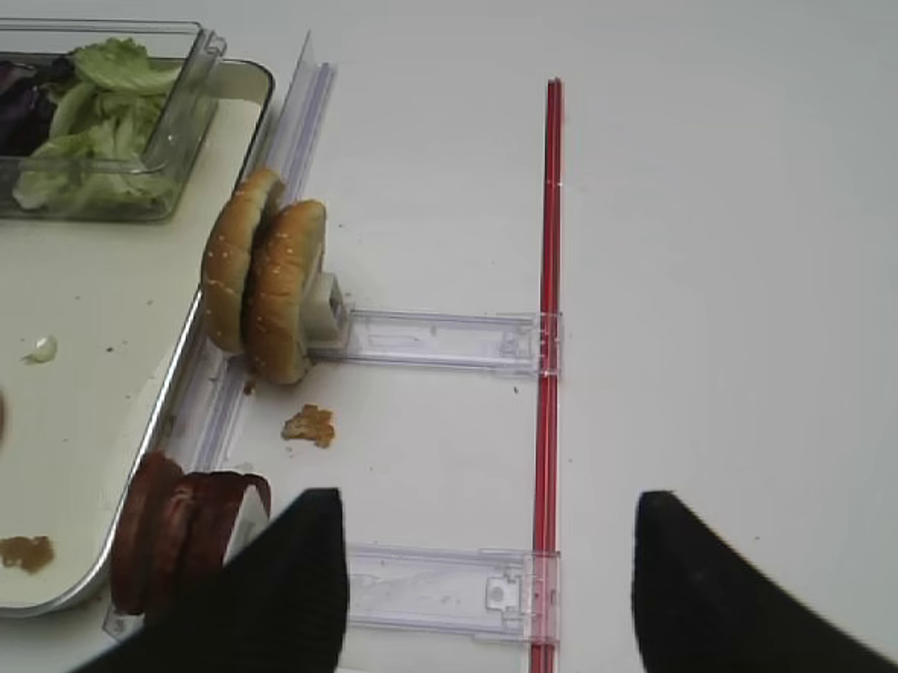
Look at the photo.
Looking at the image, is the tray located at (110, 288) situated on the gripper's left or right?
=> Left
How far must the jaws travel forward to reach the level of the tray located at (110, 288)? Use millimetres. Roughly is fine.
=> 303 millimeters
